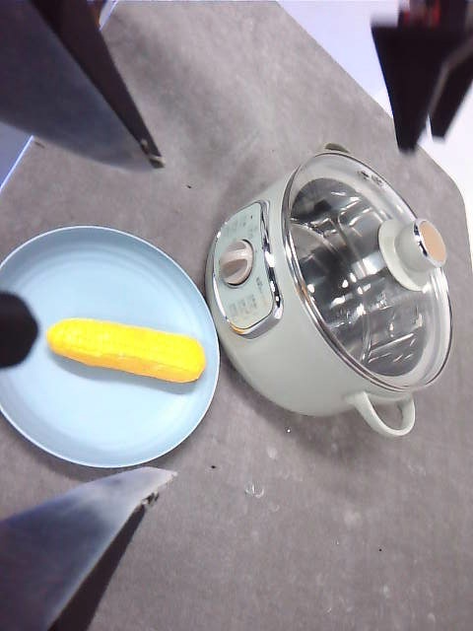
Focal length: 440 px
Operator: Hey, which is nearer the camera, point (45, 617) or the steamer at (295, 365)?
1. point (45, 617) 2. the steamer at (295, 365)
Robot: 1. point (45, 617)
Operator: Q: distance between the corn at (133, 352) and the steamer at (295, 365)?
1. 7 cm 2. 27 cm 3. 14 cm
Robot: 3. 14 cm
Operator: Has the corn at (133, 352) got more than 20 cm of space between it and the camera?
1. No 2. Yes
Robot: 2. Yes
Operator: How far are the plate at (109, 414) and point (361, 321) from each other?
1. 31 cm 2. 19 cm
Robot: 1. 31 cm
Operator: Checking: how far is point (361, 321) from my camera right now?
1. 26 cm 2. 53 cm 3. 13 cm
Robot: 2. 53 cm
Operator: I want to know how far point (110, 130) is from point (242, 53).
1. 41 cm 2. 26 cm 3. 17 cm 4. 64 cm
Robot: 4. 64 cm
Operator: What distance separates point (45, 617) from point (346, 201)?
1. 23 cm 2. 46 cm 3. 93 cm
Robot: 2. 46 cm
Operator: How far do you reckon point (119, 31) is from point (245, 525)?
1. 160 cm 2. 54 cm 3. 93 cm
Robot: 2. 54 cm
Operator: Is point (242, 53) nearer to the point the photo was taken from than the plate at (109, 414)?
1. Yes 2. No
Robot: 2. No
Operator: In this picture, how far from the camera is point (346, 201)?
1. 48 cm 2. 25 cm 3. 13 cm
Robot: 1. 48 cm
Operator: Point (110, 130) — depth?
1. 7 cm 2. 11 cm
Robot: 2. 11 cm
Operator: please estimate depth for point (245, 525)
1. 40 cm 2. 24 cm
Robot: 1. 40 cm
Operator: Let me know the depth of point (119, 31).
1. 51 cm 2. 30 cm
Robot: 1. 51 cm
